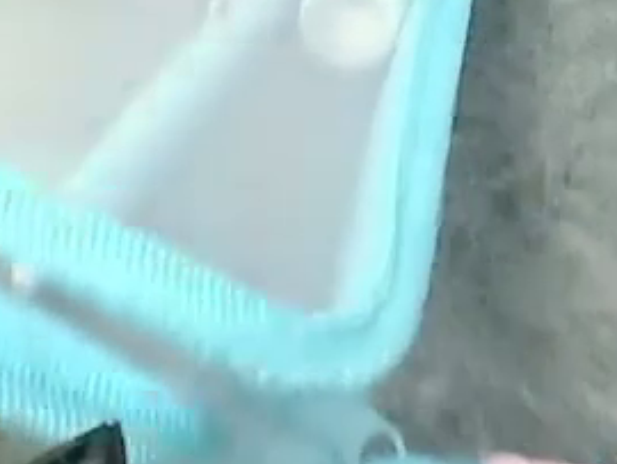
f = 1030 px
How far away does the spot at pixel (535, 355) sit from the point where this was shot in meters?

It's about 0.230m away.

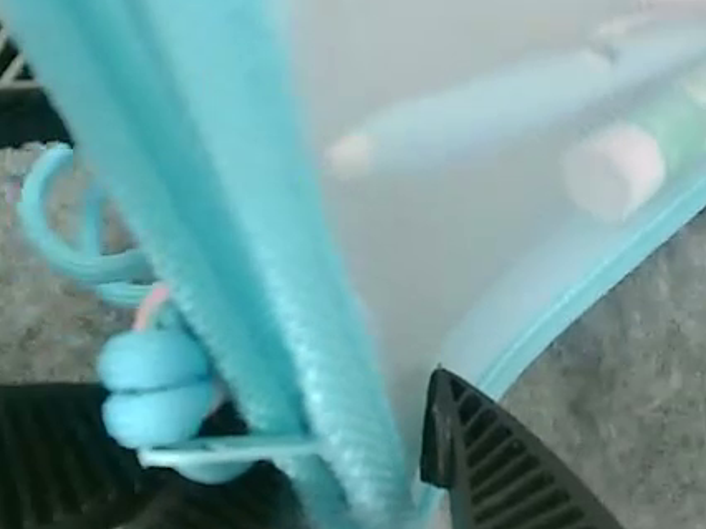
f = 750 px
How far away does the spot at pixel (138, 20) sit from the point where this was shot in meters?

It's about 0.080m away.

